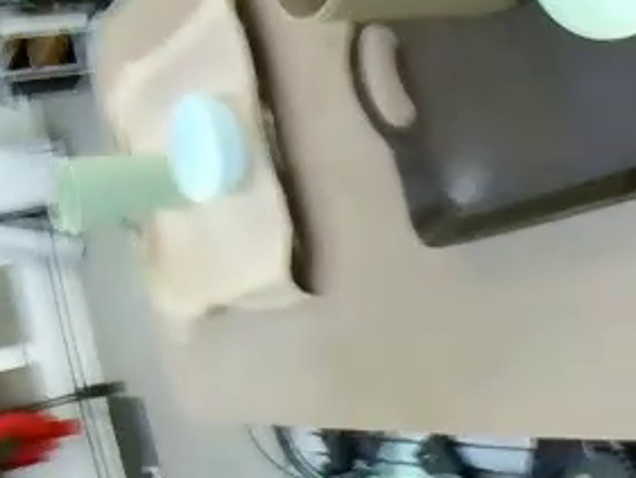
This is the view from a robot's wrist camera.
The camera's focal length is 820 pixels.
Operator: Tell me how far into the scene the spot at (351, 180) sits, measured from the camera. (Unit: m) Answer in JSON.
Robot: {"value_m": 0.737}
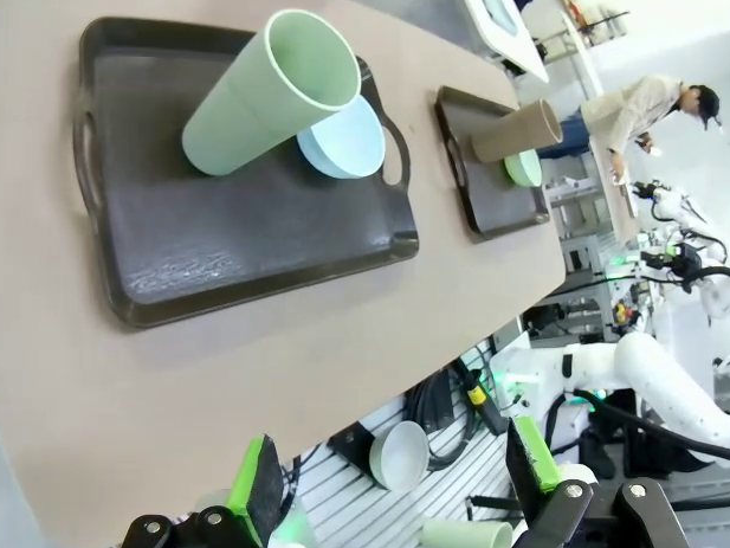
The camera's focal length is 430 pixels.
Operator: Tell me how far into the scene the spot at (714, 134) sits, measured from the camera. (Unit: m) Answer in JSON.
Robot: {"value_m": 3.413}
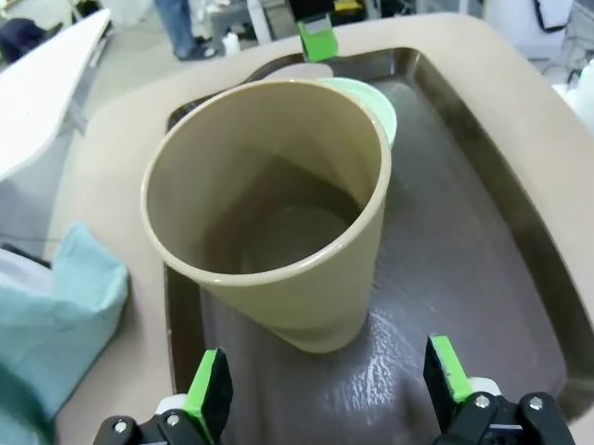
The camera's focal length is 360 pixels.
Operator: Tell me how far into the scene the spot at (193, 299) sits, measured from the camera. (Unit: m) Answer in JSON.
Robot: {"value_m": 0.268}
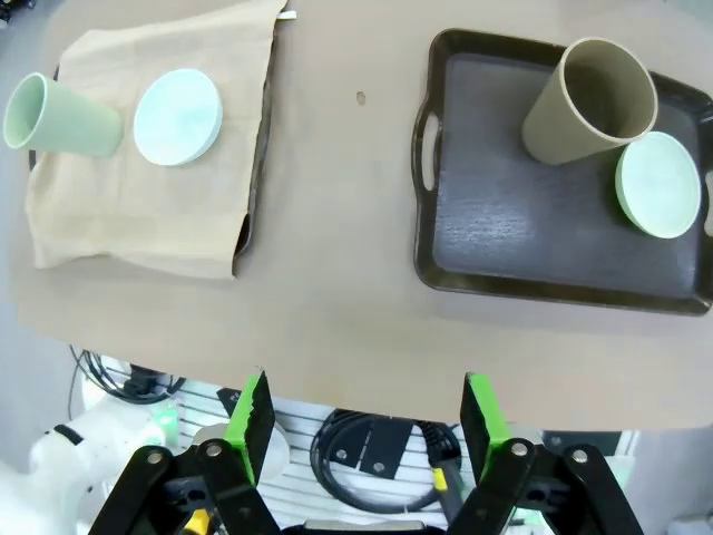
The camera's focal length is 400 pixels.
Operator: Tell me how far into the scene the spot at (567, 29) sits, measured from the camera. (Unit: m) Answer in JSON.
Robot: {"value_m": 0.381}
